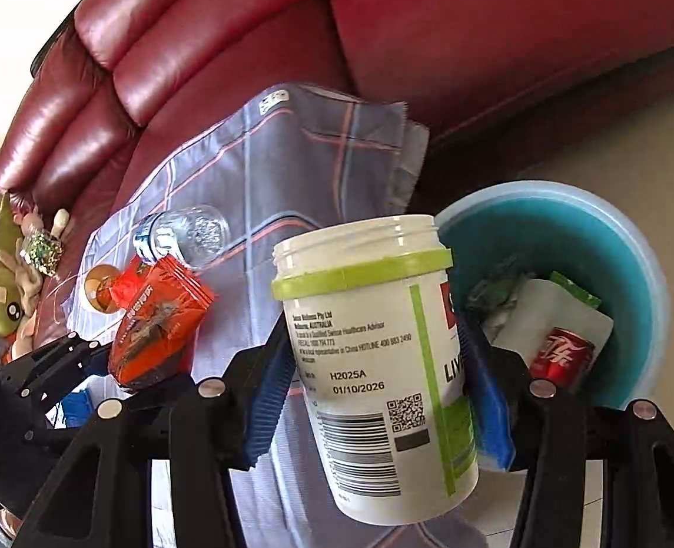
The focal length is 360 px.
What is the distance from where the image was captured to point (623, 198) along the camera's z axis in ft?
1.797

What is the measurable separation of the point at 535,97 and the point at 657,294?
0.339 meters

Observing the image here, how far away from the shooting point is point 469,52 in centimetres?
38.1

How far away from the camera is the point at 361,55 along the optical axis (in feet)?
1.549

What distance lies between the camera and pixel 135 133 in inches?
38.63

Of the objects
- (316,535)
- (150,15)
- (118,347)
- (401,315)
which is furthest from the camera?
(150,15)

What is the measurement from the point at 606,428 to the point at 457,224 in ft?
0.841

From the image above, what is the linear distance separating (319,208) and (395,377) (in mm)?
312

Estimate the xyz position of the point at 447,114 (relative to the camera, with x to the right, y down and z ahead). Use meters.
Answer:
(0.139, -0.202, 0.414)

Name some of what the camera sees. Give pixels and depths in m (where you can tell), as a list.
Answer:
- bin (596, 239): 0.254 m
- green band (366, 274)
- red can (561, 357): 0.291 m

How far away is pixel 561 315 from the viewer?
33.2 cm

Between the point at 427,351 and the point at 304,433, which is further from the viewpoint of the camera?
the point at 304,433

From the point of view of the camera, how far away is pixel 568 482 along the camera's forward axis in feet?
0.158

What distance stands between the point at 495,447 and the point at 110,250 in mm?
680

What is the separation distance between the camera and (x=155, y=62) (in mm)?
816

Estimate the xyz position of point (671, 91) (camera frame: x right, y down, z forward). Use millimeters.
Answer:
(634, -329, 398)

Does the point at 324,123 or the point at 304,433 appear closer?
the point at 304,433

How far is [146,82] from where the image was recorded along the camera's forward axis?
2.808 feet
